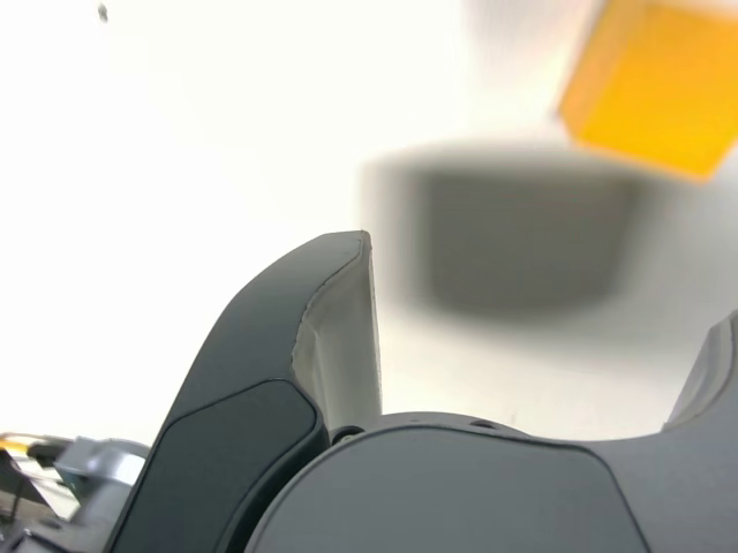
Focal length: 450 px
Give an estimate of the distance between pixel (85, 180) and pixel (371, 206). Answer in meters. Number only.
0.152

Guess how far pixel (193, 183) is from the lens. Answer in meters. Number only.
0.219

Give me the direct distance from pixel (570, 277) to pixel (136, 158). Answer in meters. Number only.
0.212

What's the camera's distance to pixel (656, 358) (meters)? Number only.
0.218

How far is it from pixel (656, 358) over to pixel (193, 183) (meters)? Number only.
0.242

